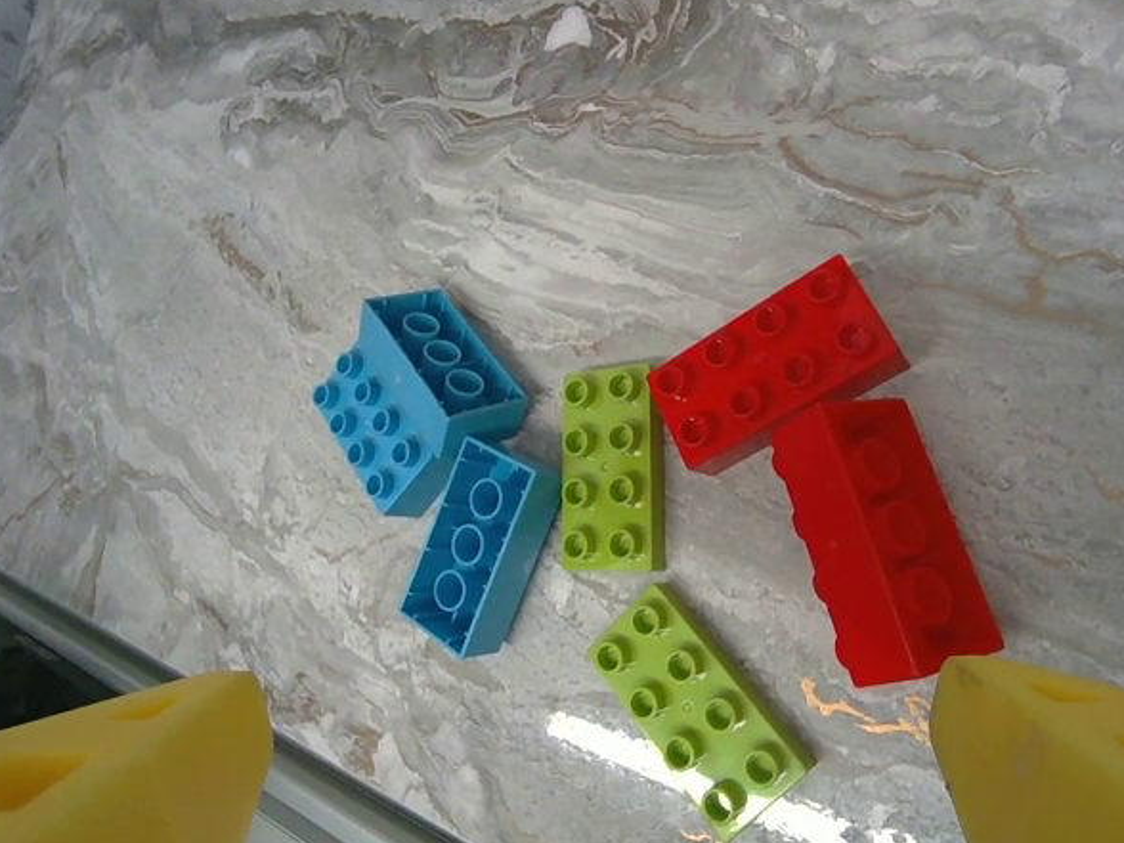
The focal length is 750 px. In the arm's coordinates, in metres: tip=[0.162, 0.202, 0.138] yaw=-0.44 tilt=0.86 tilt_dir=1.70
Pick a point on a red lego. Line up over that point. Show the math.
Red lego: pixel (897, 580)
Going straight down, the gripper lands at: (823, 651)
Gap right in the image ≈ 0.019 m
Gap up in the image ≈ 0.016 m
Image right, in the arm's axes = (cos(yaw), sin(yaw)) = (cos(-0.44), sin(-0.44)) = (0.905, -0.426)
Image up, in the arm's axes = (-sin(yaw), cos(yaw)) = (0.426, 0.905)
Move = gap right × image right + gap up × image up = 0.019 × (0.905, -0.426) + 0.016 × (0.426, 0.905) = (0.024, 0.006) m
Goal = tip + move = (0.162, 0.202) + (0.024, 0.006) = (0.186, 0.208) m
Length of the move = √(0.024² + 0.006²) = 0.025 m
Lined up already (within 0.02 m)? 0.025 ≥ 0.02, so no
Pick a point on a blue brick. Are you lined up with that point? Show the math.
Blue brick: pixel (501, 497)
Going straight down, the gripper lands at: (823, 651)
Gap right in the image ≈ -0.096 m
Gap up in the image ≈ 0.045 m
Image right, in the arm's axes = (cos(yaw), sin(yaw)) = (cos(-0.44), sin(-0.44)) = (0.905, -0.426)
Image up, in the arm's axes = (-sin(yaw), cos(yaw)) = (0.426, 0.905)
Move = gap right × image right + gap up × image up = -0.096 × (0.905, -0.426) + 0.045 × (0.426, 0.905) = (-0.068, 0.082) m
Goal = tip + move = (0.162, 0.202) + (-0.068, 0.082) = (0.094, 0.284) m
Length of the move = √((-0.068)² + 0.082²) = 0.107 m
Lined up (within 0.02 m)? 0.107 ≥ 0.02, so no
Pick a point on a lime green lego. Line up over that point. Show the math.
Lime green lego: pixel (731, 752)
Going straight down, the gripper lands at: (823, 651)
Gap right in the image ≈ -0.032 m
Gap up in the image ≈ -0.027 m
Image right, in the arm's axes = (cos(yaw), sin(yaw)) = (cos(-0.44), sin(-0.44)) = (0.905, -0.426)
Image up, in the arm's axes = (-sin(yaw), cos(yaw)) = (0.426, 0.905)
Move = gap right × image right + gap up × image up = -0.032 × (0.905, -0.426) + (-0.027) × (0.426, 0.905) = (-0.040, -0.011) m
Goal = tip + move = (0.162, 0.202) + (-0.040, -0.011) = (0.122, 0.191) m
Length of the move = √((-0.040)² + (-0.011)²) = 0.041 m
Lined up already (within 0.02 m)? 0.041 ≥ 0.02, so no
